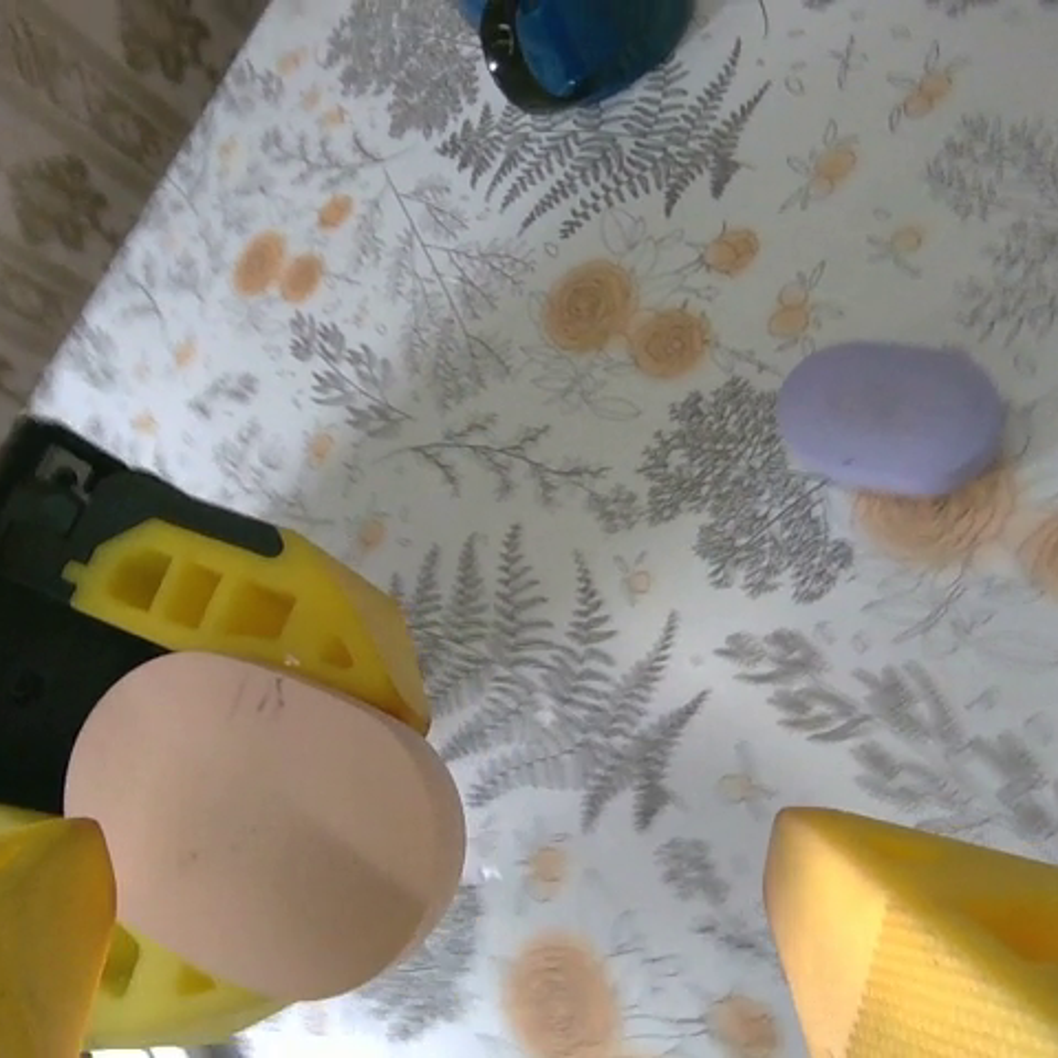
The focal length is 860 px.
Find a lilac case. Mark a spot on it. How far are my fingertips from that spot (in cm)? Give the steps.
Where the fingertips would meet: at (440, 856), depth ≈ 9.3 cm
Lilac case: at (900, 419), depth ≈ 23.9 cm
Ahead = object depth - fingertip depth = 23.9 - 9.3 = 14.6 cm
Right of the fingertips ≈ 13.1 cm
Down from the fingertips ≈ -6.6 cm
Straight-line distance = √(ahead² + right² + down²) = √(14.6² + 13.1² + (-6.6)²) = 20.7 cm
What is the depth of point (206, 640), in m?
0.14
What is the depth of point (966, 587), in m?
0.24
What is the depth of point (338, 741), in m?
0.12
